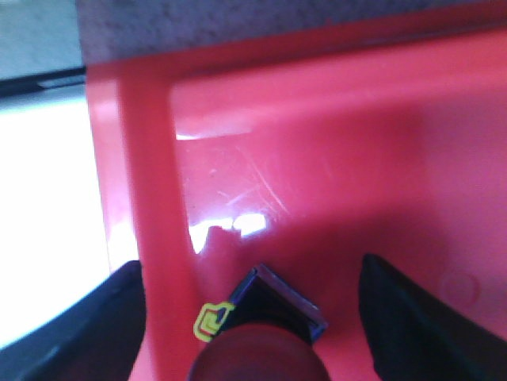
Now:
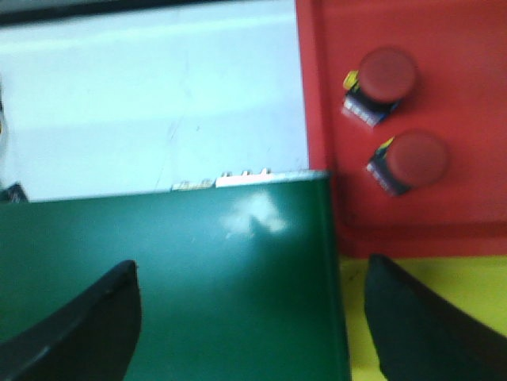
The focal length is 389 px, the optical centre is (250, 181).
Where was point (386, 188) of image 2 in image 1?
out of view
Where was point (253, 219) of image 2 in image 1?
out of view
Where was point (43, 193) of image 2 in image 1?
out of view
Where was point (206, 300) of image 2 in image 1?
out of view
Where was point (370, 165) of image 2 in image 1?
out of view
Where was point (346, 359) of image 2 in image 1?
out of view
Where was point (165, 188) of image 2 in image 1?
out of view
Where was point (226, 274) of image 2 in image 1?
out of view
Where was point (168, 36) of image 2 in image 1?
out of view
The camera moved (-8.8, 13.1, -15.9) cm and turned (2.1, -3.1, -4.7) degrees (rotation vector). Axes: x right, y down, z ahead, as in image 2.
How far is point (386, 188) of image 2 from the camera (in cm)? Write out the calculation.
In image 1: out of view, so can't triangulate
Estimated depth: about 31.5 cm
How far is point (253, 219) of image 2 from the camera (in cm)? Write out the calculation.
In image 1: out of view, so can't triangulate
Estimated depth: about 26.4 cm
